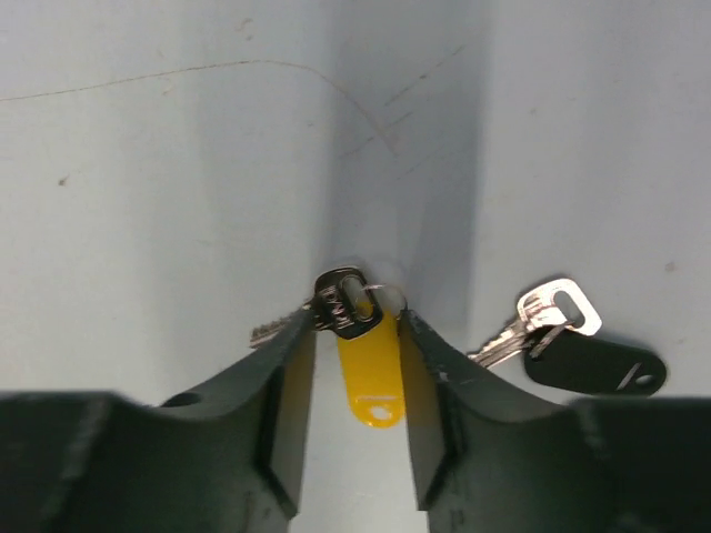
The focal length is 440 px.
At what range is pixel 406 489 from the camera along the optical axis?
0.621ft

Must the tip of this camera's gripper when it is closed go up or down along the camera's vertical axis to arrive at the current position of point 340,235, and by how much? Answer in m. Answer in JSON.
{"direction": "up", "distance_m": 0.029}

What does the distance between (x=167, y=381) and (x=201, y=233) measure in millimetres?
71

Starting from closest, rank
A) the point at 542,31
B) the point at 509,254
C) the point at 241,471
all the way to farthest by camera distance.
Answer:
the point at 241,471 → the point at 542,31 → the point at 509,254

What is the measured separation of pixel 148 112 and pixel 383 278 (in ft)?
0.325

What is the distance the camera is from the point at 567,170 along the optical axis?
13.5cm

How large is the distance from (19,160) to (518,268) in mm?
186

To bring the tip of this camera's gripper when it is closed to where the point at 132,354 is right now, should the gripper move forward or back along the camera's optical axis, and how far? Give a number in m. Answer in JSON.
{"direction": "forward", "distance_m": 0.034}

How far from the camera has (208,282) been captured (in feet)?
0.546

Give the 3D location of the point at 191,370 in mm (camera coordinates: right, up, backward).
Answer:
(-71, -42, -181)

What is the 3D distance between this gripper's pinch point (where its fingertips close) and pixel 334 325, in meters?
0.010

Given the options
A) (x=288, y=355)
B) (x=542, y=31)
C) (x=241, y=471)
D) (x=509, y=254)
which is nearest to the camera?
(x=241, y=471)

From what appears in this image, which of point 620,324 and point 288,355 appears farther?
point 620,324

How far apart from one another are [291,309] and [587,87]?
4.80 inches

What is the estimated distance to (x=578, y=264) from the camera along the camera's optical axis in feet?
0.473

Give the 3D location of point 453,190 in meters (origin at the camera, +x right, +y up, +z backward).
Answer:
(0.030, 0.026, -0.142)

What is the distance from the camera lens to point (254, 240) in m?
0.158

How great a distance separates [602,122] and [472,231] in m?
0.050

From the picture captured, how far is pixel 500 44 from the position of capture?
0.126 meters

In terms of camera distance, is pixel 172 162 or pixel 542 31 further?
pixel 172 162

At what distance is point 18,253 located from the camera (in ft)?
0.572

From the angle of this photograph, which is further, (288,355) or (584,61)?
(584,61)

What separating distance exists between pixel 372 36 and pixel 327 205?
2.15 inches

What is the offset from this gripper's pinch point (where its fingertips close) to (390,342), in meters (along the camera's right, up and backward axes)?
(0.012, -0.010, -0.010)

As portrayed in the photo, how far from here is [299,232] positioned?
0.154 m

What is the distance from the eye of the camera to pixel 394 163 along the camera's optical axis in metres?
0.142

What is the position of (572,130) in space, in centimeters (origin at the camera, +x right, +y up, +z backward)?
(6.5, 4.2, -13.1)
